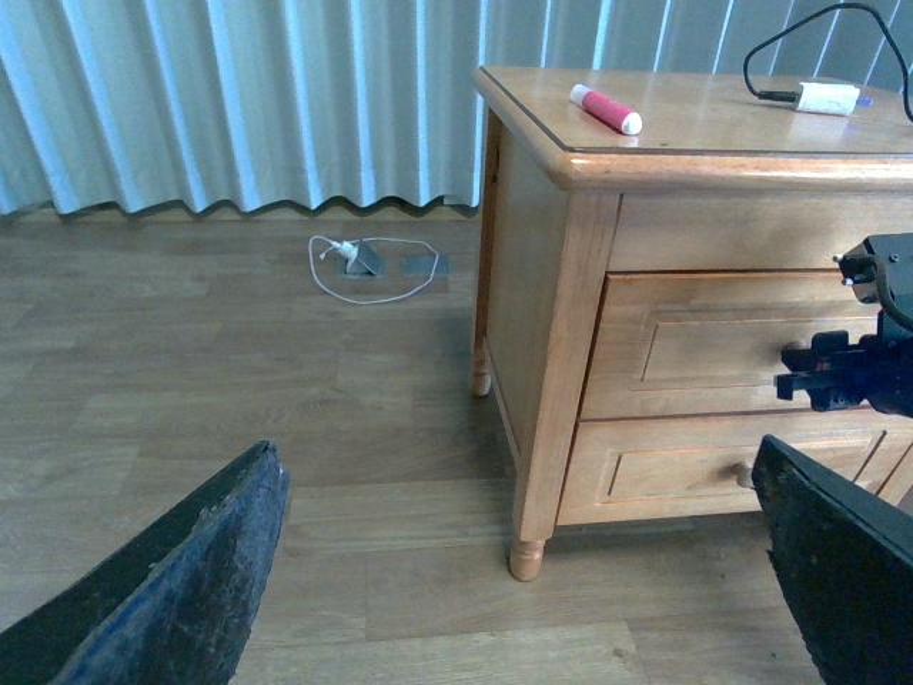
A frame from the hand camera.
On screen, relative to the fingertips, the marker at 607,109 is higher.
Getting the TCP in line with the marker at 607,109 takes 11 centimetres to the right and 1 centimetre up.
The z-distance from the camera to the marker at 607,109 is 45 centimetres.
